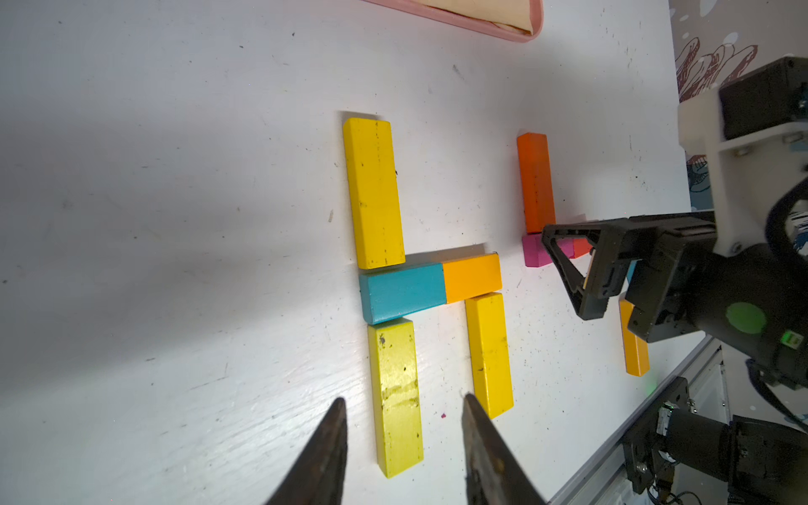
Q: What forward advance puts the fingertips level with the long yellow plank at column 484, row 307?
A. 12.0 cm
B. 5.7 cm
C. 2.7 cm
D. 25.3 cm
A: A.
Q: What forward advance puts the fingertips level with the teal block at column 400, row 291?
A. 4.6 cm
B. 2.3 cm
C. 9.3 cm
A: C.
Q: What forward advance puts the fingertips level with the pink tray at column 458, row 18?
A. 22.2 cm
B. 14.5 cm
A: A.
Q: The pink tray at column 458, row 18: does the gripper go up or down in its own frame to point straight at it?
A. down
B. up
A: B.
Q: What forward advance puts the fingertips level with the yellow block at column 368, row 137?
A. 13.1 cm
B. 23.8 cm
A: A.
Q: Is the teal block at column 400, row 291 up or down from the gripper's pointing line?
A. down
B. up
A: A.
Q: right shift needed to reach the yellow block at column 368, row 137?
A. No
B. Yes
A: A.
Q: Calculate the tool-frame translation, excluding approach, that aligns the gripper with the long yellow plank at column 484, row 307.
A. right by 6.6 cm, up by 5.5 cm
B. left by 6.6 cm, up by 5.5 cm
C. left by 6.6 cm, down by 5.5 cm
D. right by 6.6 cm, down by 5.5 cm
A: D.
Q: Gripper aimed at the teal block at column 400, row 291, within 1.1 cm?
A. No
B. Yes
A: A.
